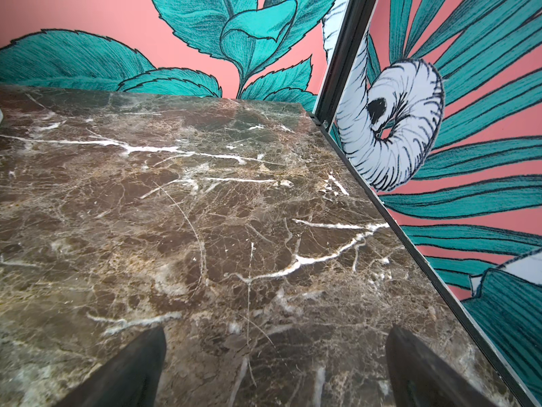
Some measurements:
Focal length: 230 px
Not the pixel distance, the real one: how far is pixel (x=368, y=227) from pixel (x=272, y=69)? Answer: around 31.5 centimeters
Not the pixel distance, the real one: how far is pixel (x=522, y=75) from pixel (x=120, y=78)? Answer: around 49.3 centimeters
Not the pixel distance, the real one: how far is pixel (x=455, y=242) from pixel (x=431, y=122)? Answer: around 14.2 centimeters
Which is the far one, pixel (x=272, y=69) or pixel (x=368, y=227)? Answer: pixel (x=272, y=69)
